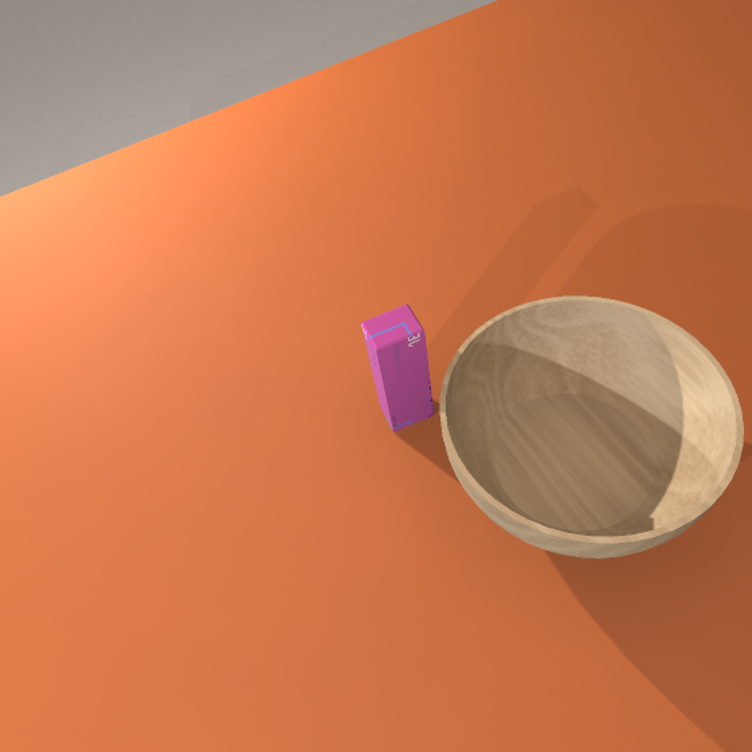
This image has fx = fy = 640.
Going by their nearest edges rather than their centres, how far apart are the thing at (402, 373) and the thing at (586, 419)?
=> 11 millimeters
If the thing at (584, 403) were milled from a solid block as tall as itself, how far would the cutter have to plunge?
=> 42 millimeters
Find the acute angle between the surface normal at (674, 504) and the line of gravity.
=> 53°
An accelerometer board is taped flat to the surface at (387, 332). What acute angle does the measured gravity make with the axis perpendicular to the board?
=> 0°
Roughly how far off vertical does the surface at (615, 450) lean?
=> 90°
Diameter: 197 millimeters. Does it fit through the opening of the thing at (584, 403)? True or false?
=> False
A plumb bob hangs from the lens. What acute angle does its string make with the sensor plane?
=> 54°
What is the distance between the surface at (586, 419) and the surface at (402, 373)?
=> 85 millimeters
